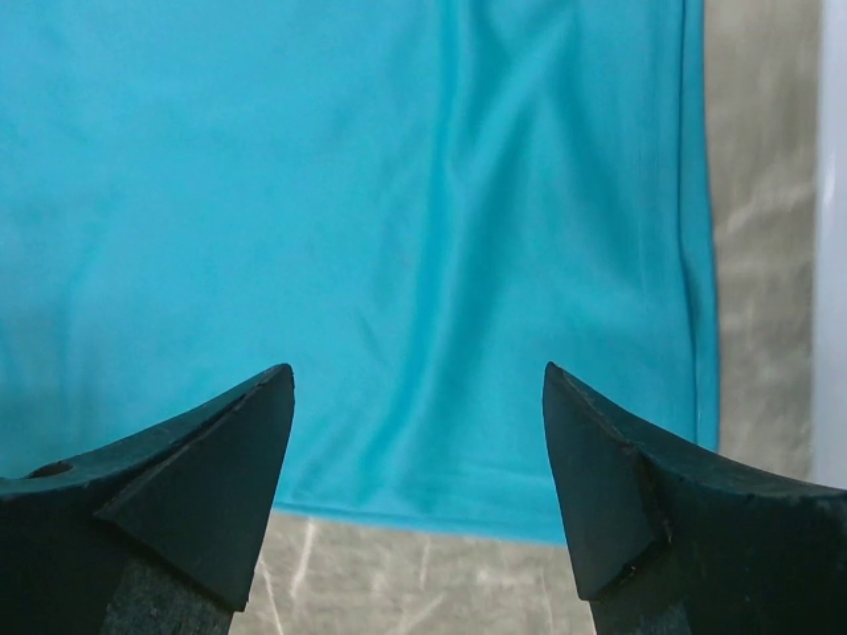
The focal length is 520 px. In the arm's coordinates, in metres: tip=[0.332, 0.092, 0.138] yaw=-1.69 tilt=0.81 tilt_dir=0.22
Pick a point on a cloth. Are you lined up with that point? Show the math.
Cloth: pixel (416, 201)
Going straight down, the gripper lands at: (508, 322)
Error right in the picture ~ -0.050 m
Error up in the picture ~ 0.062 m
Picture right, in the arm's axes = (cos(yaw), sin(yaw)) = (cos(-1.69), sin(-1.69)) = (-0.119, -0.993)
Picture up, in the arm's axes = (-sin(yaw), cos(yaw)) = (0.993, -0.119)
Move = error right * picture right + error up * picture up = -0.050 * (-0.119, -0.993) + 0.062 * (0.993, -0.119) = (0.068, 0.042) m
Target = tip + move = (0.332, 0.092) + (0.068, 0.042) = (0.400, 0.134) m
Length of the move = sqrt(0.068**2 + 0.042**2) = 0.080 m
Lined up (within 0.02 m)? 0.080 >= 0.02, so no
